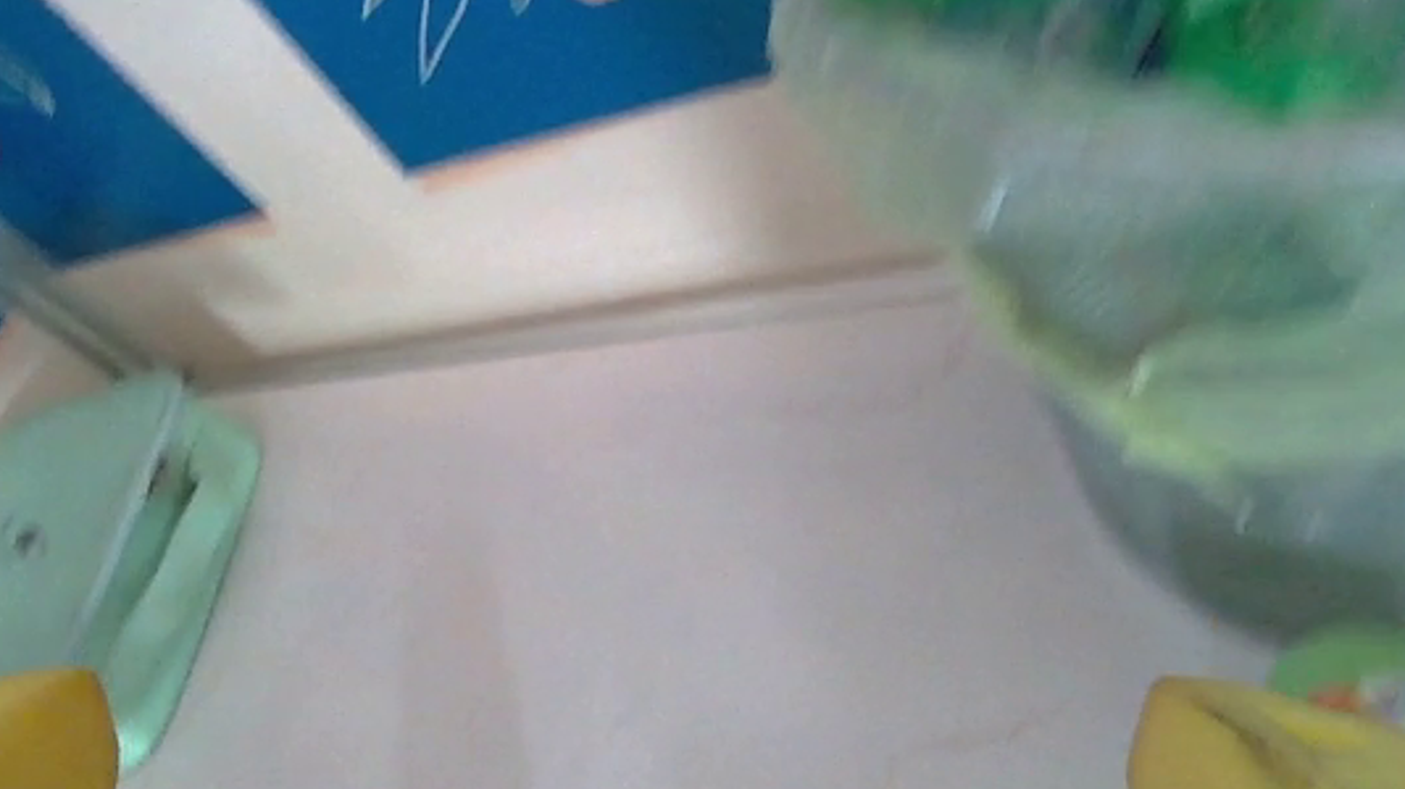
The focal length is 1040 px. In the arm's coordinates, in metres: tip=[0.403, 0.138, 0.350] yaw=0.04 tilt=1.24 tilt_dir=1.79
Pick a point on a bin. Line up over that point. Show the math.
Bin: pixel (1193, 516)
Where the gripper would land: below the image
Gap right in the image ≈ 0.071 m
Gap up in the image ≈ 0.130 m
Image right, in the arm's axes = (cos(yaw), sin(yaw)) = (cos(0.04), sin(0.04)) = (0.999, 0.040)
Image up, in the arm's axes = (-sin(yaw), cos(yaw)) = (-0.040, 0.999)
Move = gap right × image right + gap up × image up = 0.071 × (0.999, 0.040) + 0.130 × (-0.040, 0.999) = (0.066, 0.133) m
Target = tip + move = (0.403, 0.138) + (0.066, 0.133) = (0.469, 0.271) m
Length of the move = √(0.066² + 0.133²) = 0.148 m
Lined up already (within 0.02 m)? 0.148 ≥ 0.02, so no
